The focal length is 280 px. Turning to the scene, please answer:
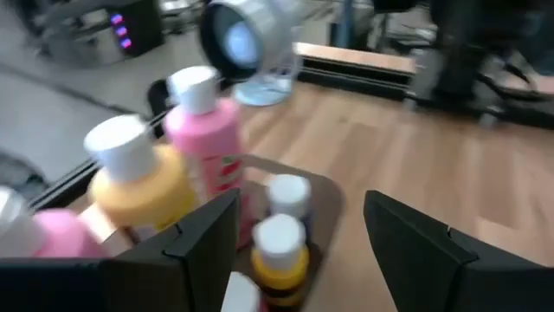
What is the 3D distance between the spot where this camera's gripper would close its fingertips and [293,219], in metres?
0.059

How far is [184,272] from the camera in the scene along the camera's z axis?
0.184 ft

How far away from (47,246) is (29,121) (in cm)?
275.4

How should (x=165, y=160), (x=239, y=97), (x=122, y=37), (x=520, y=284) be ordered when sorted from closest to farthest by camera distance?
(x=520, y=284) → (x=165, y=160) → (x=239, y=97) → (x=122, y=37)

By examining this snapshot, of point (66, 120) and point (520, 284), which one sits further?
point (66, 120)

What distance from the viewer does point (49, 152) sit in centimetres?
184.5

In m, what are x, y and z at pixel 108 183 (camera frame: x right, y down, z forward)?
(-0.086, 0.013, 0.140)

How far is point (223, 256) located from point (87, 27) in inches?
144.21

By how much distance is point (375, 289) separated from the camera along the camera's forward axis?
0.234 metres

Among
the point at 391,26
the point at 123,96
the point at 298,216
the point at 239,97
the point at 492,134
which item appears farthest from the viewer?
the point at 123,96

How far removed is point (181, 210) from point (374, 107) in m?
0.380

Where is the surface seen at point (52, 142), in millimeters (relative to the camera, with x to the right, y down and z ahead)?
(-1570, -110, 1922)

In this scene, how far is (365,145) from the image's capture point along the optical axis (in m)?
0.381

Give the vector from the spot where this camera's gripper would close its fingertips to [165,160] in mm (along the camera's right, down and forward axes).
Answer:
(-71, -18, 42)

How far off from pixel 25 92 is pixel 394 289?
3.463 m

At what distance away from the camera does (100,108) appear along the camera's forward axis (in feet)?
7.411

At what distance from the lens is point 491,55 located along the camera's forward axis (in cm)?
37.6

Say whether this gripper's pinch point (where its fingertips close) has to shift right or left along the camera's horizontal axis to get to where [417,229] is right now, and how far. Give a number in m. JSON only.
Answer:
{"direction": "right", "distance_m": 0.025}

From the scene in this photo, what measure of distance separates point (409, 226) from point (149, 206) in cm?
11.9

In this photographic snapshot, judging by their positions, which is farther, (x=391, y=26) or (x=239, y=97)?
(x=391, y=26)

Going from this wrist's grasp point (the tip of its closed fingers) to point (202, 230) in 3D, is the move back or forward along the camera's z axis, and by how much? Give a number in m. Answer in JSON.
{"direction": "back", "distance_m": 0.039}

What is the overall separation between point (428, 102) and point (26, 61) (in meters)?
4.200

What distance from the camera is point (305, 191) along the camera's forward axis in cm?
18.3

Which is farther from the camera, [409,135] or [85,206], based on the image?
[409,135]

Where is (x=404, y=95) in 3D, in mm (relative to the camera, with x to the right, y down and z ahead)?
(203, -101, 451)

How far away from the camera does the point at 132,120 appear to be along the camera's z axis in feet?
0.452

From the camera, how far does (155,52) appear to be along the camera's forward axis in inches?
124.85
